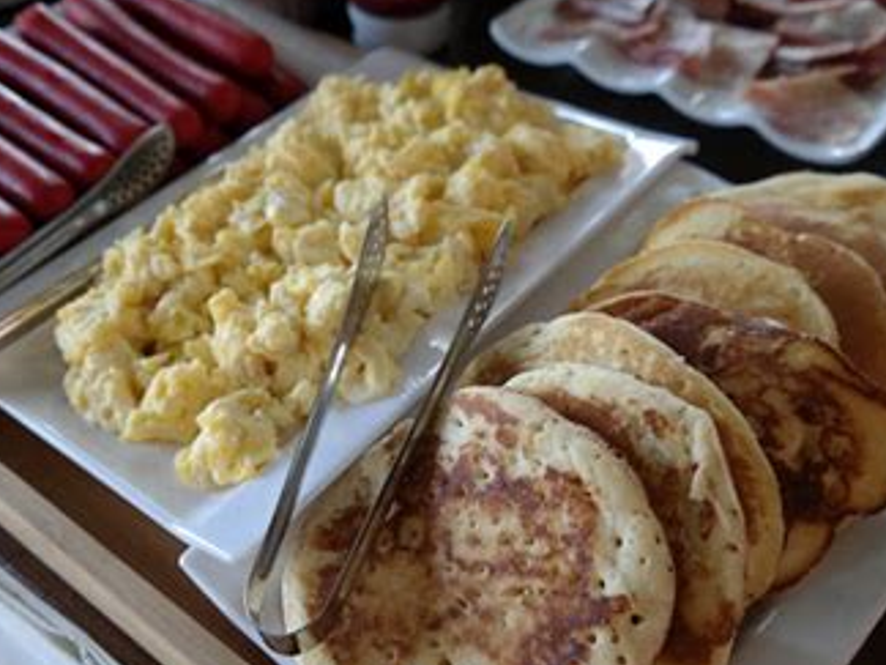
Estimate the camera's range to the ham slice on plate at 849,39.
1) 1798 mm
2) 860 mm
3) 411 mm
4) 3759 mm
2
